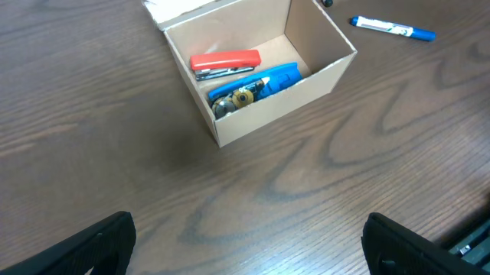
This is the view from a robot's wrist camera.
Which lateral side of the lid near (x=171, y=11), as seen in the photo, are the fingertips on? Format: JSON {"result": "right"}
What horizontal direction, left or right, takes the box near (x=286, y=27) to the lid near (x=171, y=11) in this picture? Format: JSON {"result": "left"}
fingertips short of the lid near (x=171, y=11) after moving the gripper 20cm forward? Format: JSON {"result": true}
